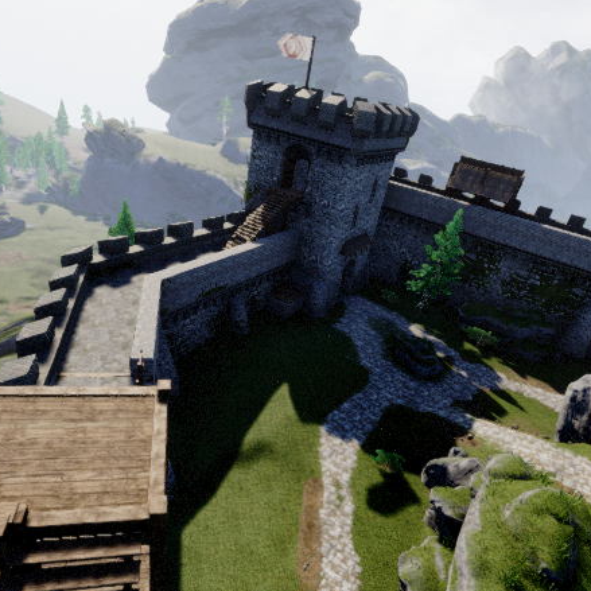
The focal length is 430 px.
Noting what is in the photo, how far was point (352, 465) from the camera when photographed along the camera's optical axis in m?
23.8

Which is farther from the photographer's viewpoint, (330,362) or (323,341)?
(323,341)

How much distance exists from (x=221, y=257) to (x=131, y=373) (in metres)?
13.2

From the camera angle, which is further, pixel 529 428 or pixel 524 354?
pixel 524 354

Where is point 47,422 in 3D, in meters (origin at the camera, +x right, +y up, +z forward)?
(-4.63, -2.37, 7.69)

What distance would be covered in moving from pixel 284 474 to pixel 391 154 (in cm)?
3024

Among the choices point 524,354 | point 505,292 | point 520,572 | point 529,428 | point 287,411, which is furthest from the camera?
point 505,292

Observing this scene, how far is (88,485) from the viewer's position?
262 inches

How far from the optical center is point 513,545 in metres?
15.6

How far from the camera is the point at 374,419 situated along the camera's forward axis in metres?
27.7

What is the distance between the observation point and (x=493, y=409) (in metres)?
31.2

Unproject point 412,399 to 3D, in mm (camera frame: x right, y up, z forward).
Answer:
(8219, -7390, 29987)

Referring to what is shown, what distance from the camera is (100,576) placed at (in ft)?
18.9

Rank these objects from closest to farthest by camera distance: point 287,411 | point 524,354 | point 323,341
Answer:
point 287,411
point 323,341
point 524,354

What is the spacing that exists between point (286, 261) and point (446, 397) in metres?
17.4

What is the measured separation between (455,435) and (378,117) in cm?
2399

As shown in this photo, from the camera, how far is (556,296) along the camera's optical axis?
140 ft

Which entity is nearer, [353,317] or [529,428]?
[529,428]

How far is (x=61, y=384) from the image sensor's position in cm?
1767

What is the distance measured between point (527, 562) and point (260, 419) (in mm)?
16055

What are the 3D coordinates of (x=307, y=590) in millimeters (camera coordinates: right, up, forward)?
(526, -12743, 17344)

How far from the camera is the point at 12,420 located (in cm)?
757

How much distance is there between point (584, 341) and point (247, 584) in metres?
38.3
